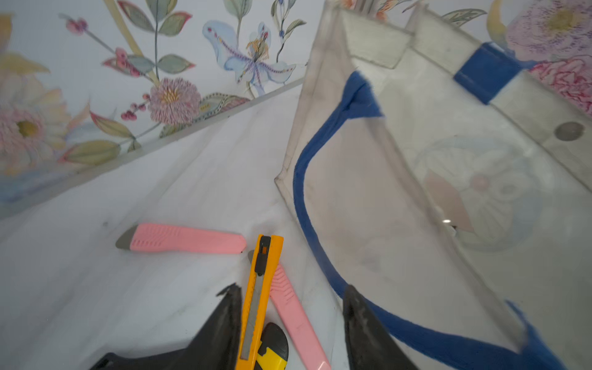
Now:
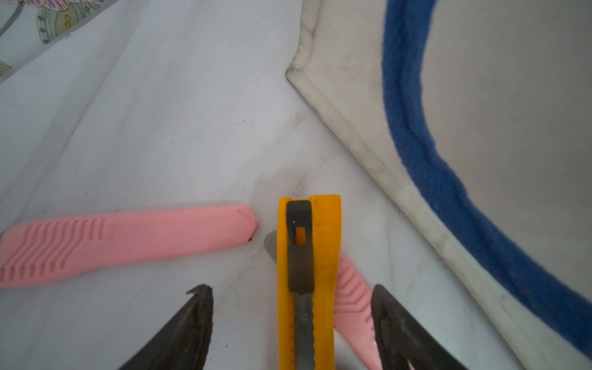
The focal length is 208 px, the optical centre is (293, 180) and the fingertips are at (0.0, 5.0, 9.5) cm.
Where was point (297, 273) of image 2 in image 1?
[259, 265]
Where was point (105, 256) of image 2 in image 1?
[178, 245]
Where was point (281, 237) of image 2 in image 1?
[256, 249]
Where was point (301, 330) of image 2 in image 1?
[255, 293]
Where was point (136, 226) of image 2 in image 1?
[194, 234]
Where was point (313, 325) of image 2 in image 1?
[260, 292]
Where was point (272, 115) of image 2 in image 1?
[264, 197]
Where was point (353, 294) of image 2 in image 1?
[281, 283]
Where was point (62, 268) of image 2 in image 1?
[159, 245]
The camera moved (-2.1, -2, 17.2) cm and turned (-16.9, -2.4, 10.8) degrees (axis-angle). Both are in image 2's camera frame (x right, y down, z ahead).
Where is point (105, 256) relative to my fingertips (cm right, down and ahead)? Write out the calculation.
Same point in image 1: (178, 245)
Lens distortion: small
Corrected for the turn = (178, 245) rotated by (16.9, 2.4, -10.8) degrees = (203, 199)
Parallax in x = 203 - 105 = 98 px
Pixels from centre = 203 - 293 = -90 px
Depth = (focal length * move right - pixels from centre * move ahead) / parallax = (208 * (-2.1) - (-90) * 17.2) / 98 = (-436.8 - (-1548)) / 98 = 1111.2 / 98 = 11.3 cm
Right of the camera: about -10.2 cm
Down from the camera: about 3.9 cm
From the fingertips = (right, down, depth) - fingertips = (-10.2, 3.9, 11.3) - (0.0, 5.0, 9.5) = (-10.2, -1.1, 1.8) cm
Would closing now pinch that exact spot? no
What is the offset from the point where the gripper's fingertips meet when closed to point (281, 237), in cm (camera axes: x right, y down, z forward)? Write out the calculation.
Same point in image 1: (256, 249)
Lens distortion: small, but non-square pixels can throw off triangulation
Depth by eye: about 10.9 cm
Right of the camera: about -0.6 cm
Down from the camera: about 2.8 cm
From the fingertips = (right, down, depth) - fingertips = (-0.6, 2.8, 10.9) - (0.0, 5.0, 9.5) = (-0.6, -2.2, 1.4) cm
Would closing now pinch that exact spot? no
